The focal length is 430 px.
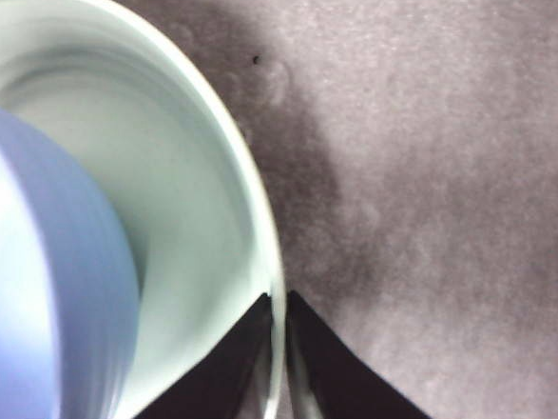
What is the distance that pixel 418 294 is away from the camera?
4.85 inches

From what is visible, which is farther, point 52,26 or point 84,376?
point 52,26

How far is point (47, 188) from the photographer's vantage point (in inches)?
4.49

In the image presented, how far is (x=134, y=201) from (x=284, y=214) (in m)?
0.06

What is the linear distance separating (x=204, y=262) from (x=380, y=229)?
0.06m

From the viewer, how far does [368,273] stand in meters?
0.13

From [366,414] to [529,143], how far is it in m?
0.08

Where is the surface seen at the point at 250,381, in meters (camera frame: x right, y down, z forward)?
(-0.005, 0.033, 0.082)

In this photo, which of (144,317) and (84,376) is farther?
(144,317)

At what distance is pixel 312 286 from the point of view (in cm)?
13.4

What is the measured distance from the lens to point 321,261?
0.13 metres

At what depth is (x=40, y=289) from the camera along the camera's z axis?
168mm

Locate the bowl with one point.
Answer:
[32,263]

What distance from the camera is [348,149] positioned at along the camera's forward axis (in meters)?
0.13

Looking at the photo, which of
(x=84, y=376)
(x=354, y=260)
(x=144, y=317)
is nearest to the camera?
(x=84, y=376)

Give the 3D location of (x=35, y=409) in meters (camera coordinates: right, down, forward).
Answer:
(-0.090, 0.074, 0.159)

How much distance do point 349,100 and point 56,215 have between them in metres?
0.09

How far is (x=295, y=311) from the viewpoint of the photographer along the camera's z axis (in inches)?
4.23
